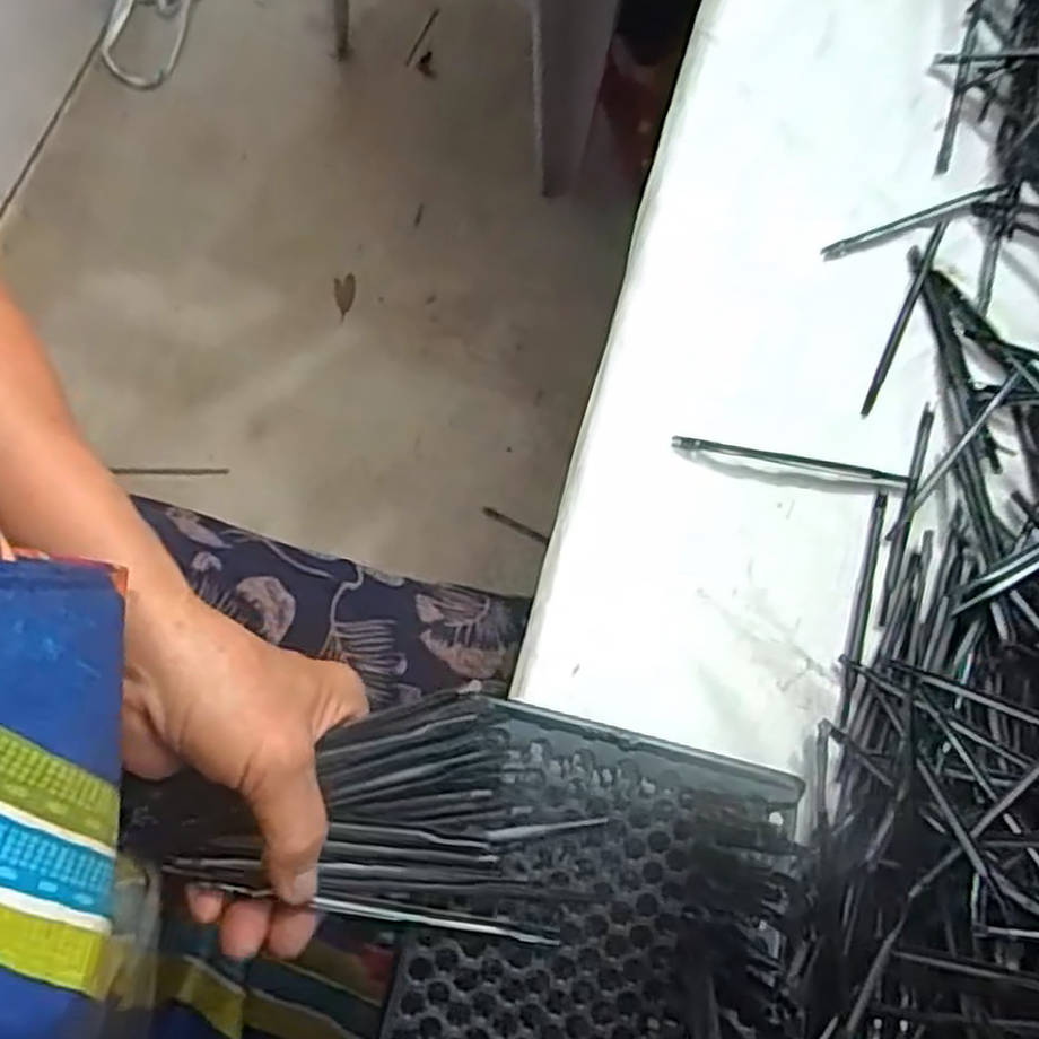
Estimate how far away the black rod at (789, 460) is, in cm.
48.6
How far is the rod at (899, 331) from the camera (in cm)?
52.3
